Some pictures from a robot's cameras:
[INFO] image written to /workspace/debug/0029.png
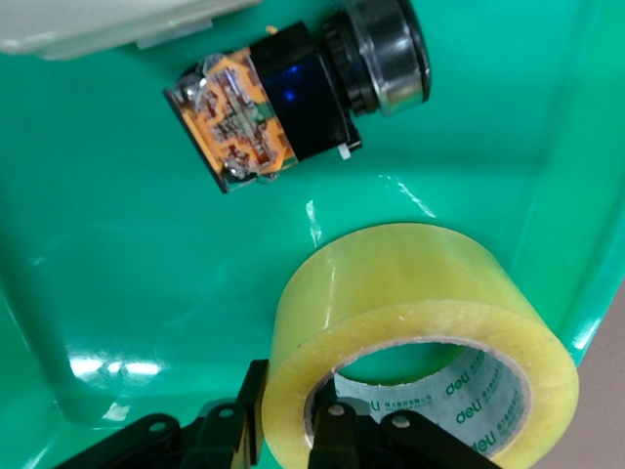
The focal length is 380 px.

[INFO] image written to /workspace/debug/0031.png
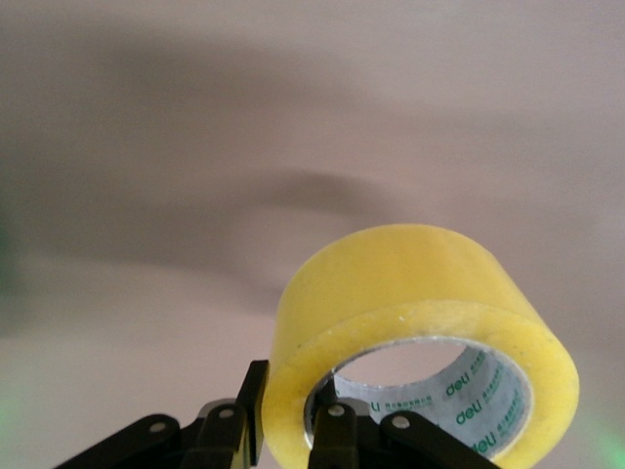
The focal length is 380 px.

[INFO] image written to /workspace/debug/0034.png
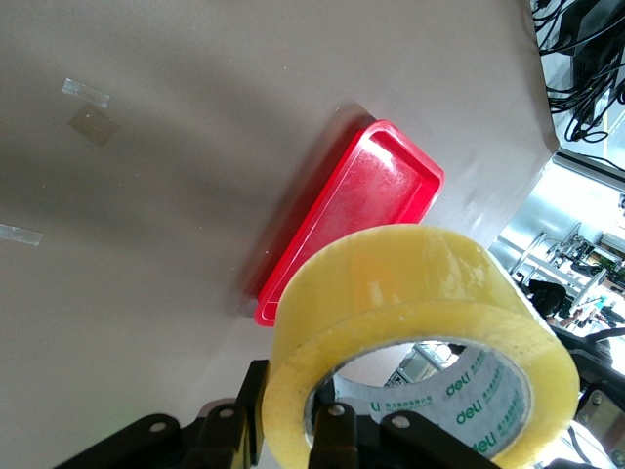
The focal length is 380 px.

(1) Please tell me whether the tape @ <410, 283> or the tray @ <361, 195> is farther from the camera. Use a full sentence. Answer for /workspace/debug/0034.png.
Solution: Given the tape @ <410, 283> and the tray @ <361, 195>, the farther one from the lens is the tray.
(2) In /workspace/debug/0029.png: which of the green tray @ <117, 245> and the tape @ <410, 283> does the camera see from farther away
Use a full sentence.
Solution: When the green tray @ <117, 245> and the tape @ <410, 283> are compared by camera distance, the farther is the green tray.
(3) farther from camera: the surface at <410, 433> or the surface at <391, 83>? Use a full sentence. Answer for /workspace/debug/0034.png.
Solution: Between the surface at <391, 83> and the surface at <410, 433>, the one that lies farther from the camera is the surface at <391, 83>.
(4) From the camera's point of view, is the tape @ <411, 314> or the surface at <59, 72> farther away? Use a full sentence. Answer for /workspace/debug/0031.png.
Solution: Checking the surface at <59, 72> against the tape @ <411, 314>, the farther from the camera turns out to be the surface at <59, 72>.
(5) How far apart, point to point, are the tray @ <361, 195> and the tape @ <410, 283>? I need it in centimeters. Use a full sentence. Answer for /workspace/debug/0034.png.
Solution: The tray @ <361, 195> and the tape @ <410, 283> sit about 47.9 centimetres from each other.
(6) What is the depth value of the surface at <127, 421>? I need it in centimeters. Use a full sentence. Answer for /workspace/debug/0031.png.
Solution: From where the picture was taken, the surface at <127, 421> is about 37.2 centimetres away.
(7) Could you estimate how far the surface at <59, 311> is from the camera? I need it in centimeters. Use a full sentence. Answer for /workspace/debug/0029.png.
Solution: The distance from the camera to the surface at <59, 311> is 15.8 centimetres.
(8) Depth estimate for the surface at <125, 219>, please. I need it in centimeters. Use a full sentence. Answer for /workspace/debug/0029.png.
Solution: From the look of it, the surface at <125, 219> is 14.0 centimetres from the camera.
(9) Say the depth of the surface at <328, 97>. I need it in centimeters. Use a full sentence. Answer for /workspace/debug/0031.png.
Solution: From the lens, the surface at <328, 97> is about 21.8 centimetres away.
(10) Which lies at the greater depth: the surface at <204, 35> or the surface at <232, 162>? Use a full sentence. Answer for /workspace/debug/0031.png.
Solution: Between the surface at <204, 35> and the surface at <232, 162>, the greater distance from the camera belongs to the surface at <232, 162>.
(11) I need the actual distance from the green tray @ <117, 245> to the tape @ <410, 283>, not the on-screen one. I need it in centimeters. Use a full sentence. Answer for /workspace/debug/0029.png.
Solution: The tape @ <410, 283> lies at a distance from the green tray @ <117, 245> of about 11.0 centimetres.
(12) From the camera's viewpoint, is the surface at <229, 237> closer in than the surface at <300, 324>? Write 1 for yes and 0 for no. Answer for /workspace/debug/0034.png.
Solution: 0
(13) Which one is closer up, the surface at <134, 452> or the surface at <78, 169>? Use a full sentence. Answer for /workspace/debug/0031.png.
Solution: Of the surface at <134, 452> and the surface at <78, 169>, the shallower in depth is the surface at <134, 452>.
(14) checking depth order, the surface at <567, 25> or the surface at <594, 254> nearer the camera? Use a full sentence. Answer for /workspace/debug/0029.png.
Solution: Between the surface at <567, 25> and the surface at <594, 254>, the one more in the foreground is the surface at <567, 25>.
